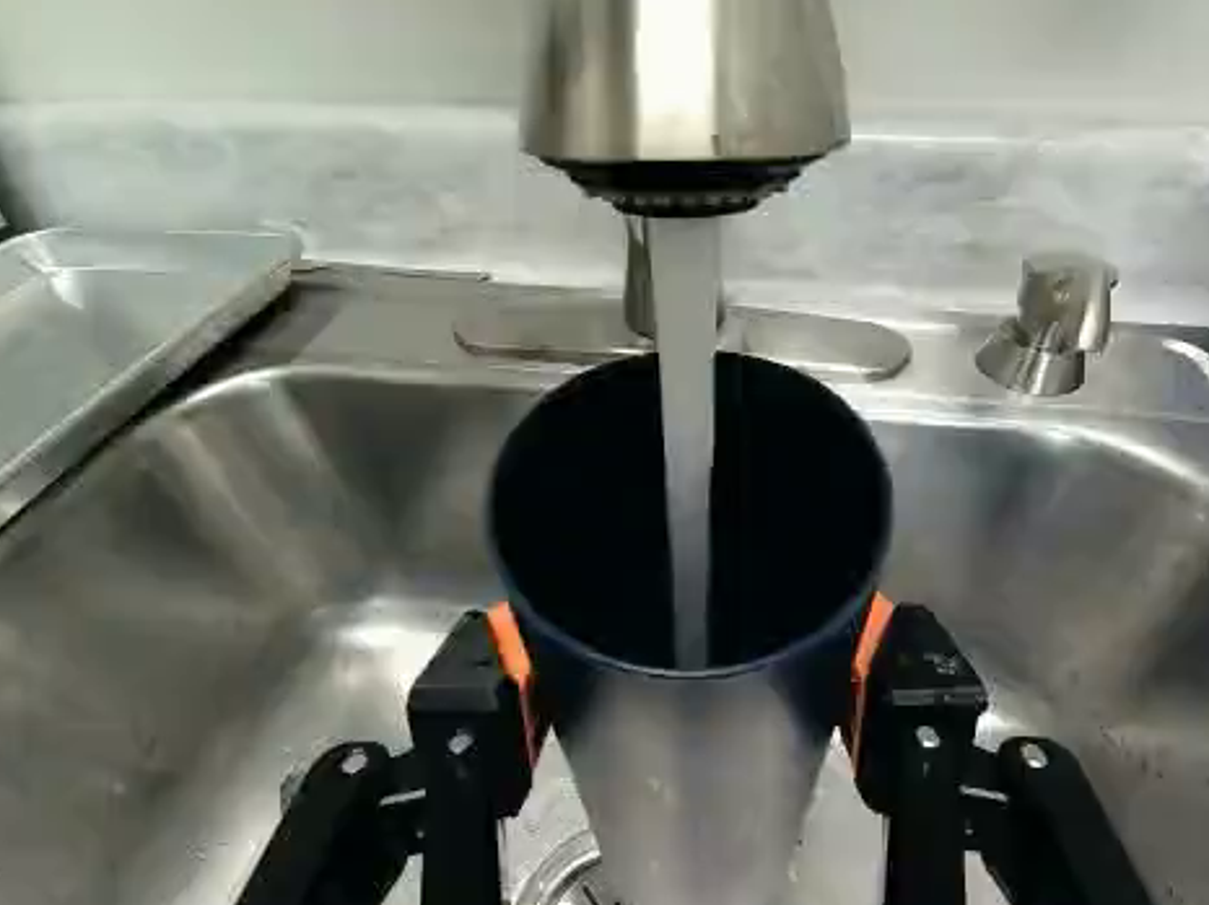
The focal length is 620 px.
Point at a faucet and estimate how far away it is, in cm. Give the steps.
Position in the image: (1036, 353)
Endpoints: (1019, 306), (1102, 348)
Apparent span = sqrt((1102 - 1019)^2 + (348 - 306)^2) = 93 px
Actual span: about 4.5 cm
Depth = focal length * actual span / apparent span = 620 * 4.5 / 93 = 30.0 cm
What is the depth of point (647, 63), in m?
0.082
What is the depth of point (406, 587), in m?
0.439
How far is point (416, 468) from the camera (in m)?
0.381
